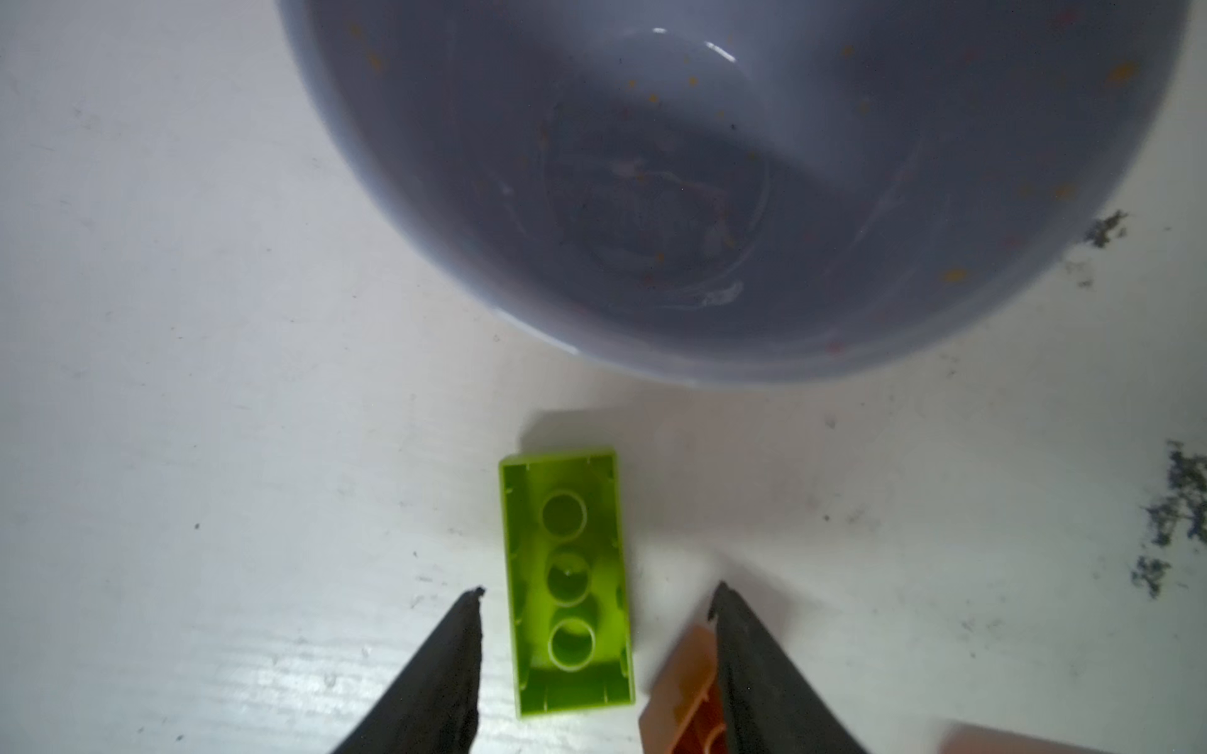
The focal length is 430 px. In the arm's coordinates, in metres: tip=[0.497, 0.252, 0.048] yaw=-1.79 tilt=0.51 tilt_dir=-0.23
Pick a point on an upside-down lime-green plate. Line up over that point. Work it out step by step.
Upside-down lime-green plate: pixel (566, 587)
Spot straight below the gripper: (597, 570)
Gap right in the picture ~ -0.008 m
Gap up in the picture ~ -0.004 m
Picture right, in the arm's axes = (cos(yaw), sin(yaw)) = (cos(-1.79), sin(-1.79)) = (-0.217, -0.976)
Picture up, in the arm's axes = (-sin(yaw), cos(yaw)) = (0.976, -0.217)
Move = gap right * picture right + gap up * picture up = -0.008 * (-0.217, -0.976) + (-0.004) * (0.976, -0.217) = (-0.002, 0.009) m
New position = tip + move = (0.497, 0.252) + (-0.002, 0.009) = (0.495, 0.261) m
Length of the move = sqrt((-0.002)**2 + 0.009**2) = 0.009 m
Lined up before moving (within 0.02 m)? 0.009 < 0.02, so yes
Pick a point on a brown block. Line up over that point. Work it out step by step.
Brown block: pixel (679, 692)
Spot straight below the gripper: (597, 570)
Gap right in the picture ~ 0.022 m
Gap up in the picture ~ -0.029 m
Picture right, in the arm's axes = (cos(yaw), sin(yaw)) = (cos(-1.79), sin(-1.79)) = (-0.217, -0.976)
Picture up, in the arm's axes = (-sin(yaw), cos(yaw)) = (0.976, -0.217)
Move = gap right * picture right + gap up * picture up = 0.022 * (-0.217, -0.976) + (-0.029) * (0.976, -0.217) = (-0.033, -0.015) m
New position = tip + move = (0.497, 0.252) + (-0.033, -0.015) = (0.464, 0.237) m
Length of the move = sqrt((-0.033)**2 + (-0.015)**2) = 0.036 m
Lined up before moving (within 0.02 m)? 0.036 >= 0.02, so no
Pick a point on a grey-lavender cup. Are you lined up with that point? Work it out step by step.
Grey-lavender cup: pixel (717, 183)
Spot straight below the gripper: (597, 570)
Gap right in the picture ~ 0.034 m
Gap up in the picture ~ 0.101 m
Picture right, in the arm's axes = (cos(yaw), sin(yaw)) = (cos(-1.79), sin(-1.79)) = (-0.217, -0.976)
Picture up, in the arm's axes = (-sin(yaw), cos(yaw)) = (0.976, -0.217)
Move = gap right * picture right + gap up * picture up = 0.034 * (-0.217, -0.976) + 0.101 * (0.976, -0.217) = (0.091, -0.055) m
New position = tip + move = (0.497, 0.252) + (0.091, -0.055) = (0.588, 0.197) m
Length of the move = sqrt(0.091**2 + (-0.055)**2) = 0.106 m
Lined up (within 0.02 m)? 0.106 >= 0.02, so no
